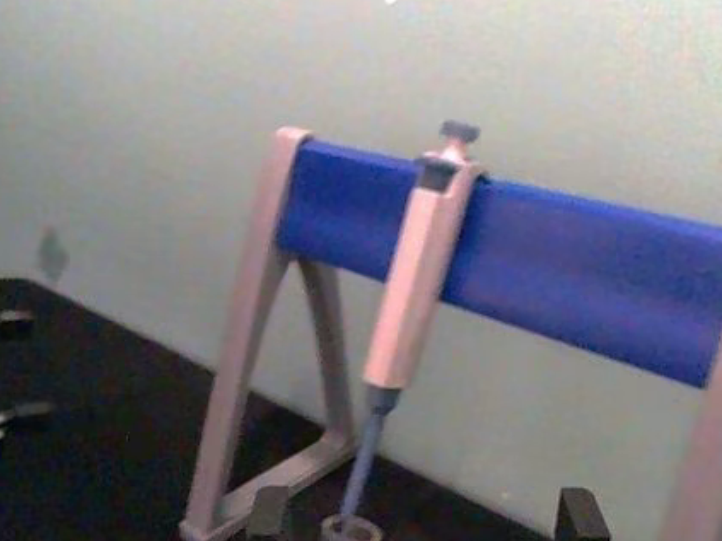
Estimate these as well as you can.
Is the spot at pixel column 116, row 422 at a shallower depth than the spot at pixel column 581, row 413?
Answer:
No
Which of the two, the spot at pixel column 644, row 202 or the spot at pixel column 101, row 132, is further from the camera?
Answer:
The spot at pixel column 101, row 132
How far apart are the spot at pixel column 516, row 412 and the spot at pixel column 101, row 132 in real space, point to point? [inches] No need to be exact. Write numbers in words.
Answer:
Twenty inches
